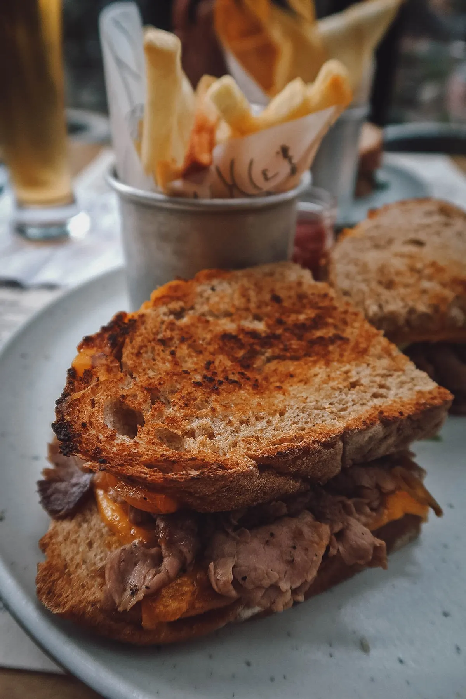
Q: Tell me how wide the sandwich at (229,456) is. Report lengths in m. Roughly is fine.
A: around 0.13 meters
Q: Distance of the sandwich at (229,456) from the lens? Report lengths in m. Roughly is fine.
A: around 0.20 meters
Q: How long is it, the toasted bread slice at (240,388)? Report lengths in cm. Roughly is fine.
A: around 13 centimeters
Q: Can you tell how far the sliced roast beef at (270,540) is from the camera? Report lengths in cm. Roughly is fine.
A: around 20 centimeters
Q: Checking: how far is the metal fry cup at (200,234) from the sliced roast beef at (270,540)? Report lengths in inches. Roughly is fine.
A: around 5 inches
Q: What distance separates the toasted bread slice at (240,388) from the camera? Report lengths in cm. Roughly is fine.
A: around 23 centimeters
